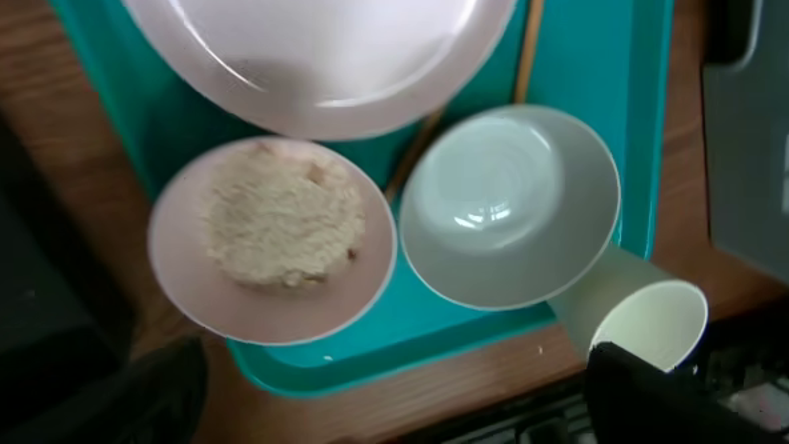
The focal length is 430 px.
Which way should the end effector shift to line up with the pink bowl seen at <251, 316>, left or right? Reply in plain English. Left, that's it.
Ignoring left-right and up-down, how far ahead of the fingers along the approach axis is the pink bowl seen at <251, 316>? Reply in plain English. Approximately 12.6 cm.
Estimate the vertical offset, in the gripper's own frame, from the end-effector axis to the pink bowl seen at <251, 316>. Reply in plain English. Shift 9.6 cm down.
